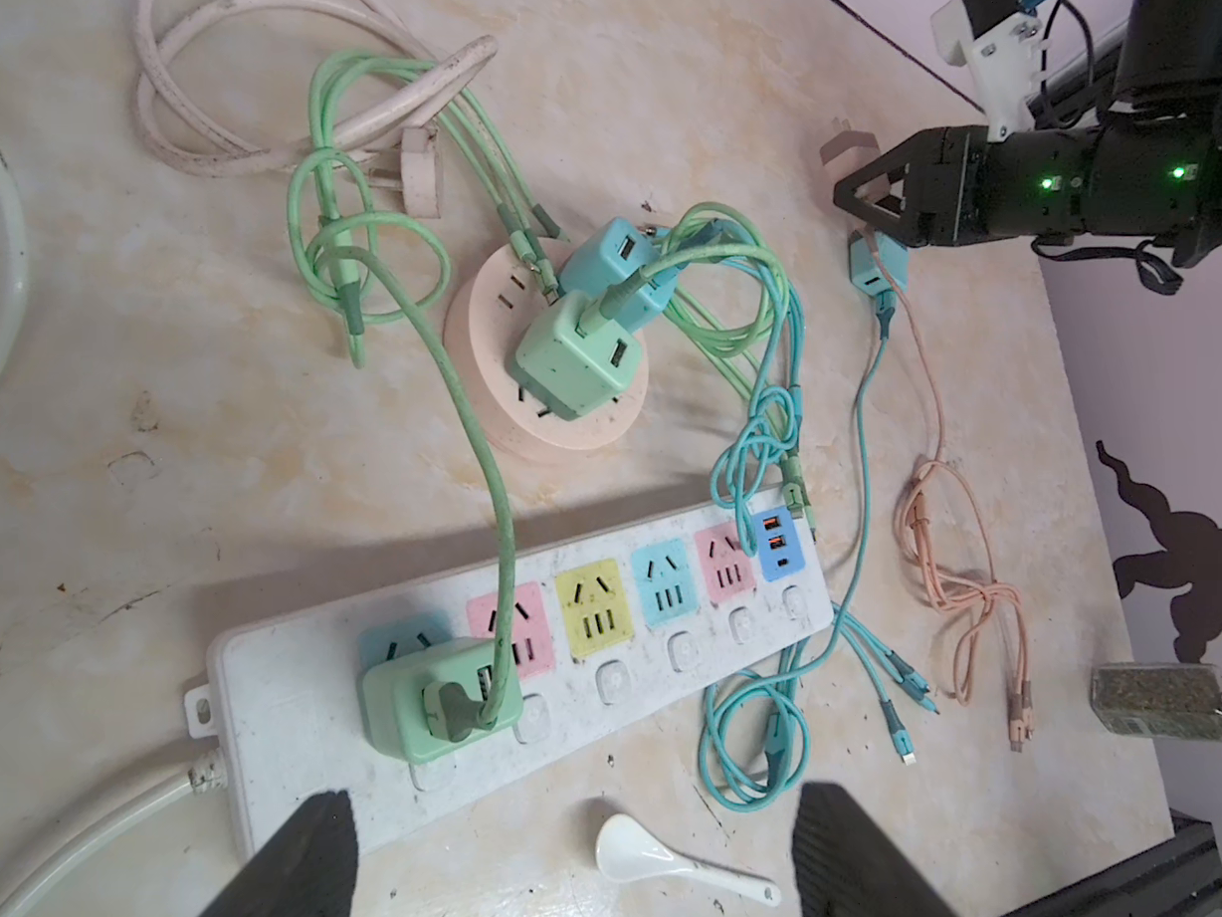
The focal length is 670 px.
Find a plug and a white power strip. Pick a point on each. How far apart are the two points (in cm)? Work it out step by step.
Plug: at (576, 358), depth ≈ 26.4 cm
White power strip: at (710, 619), depth ≈ 32.3 cm
Difference in the image plane ≈ 12.9 cm
Depth difference = 32.3 - 26.4 = 5.9 cm
Distance = sqrt(difference in the image plane^2 + depth difference^2) = sqrt(12.9^2 + 5.9^2) = 14.2 cm
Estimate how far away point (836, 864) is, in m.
0.081
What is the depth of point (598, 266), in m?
0.286
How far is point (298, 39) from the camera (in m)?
0.311
